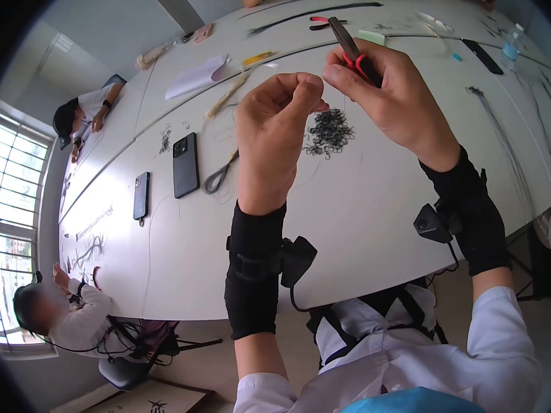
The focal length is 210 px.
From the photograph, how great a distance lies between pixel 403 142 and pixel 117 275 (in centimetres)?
78.6

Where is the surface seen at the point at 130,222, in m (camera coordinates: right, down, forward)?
(-0.439, 0.042, 0.528)

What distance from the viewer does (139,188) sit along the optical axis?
20.76 inches

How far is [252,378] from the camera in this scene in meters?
0.20

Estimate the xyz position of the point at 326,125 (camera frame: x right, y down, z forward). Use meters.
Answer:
(0.099, -0.162, 0.390)

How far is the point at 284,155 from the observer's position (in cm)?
16.5

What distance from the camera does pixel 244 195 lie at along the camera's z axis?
0.19 metres

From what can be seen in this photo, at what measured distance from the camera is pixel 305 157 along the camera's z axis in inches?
15.32

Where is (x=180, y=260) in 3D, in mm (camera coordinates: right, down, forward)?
(-222, 121, 442)

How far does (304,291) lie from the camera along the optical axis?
355mm

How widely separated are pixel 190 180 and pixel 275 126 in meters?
0.36

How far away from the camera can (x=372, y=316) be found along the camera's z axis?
0.40 metres

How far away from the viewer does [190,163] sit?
0.47 m

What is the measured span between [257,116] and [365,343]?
44.0 cm

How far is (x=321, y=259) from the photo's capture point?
361mm
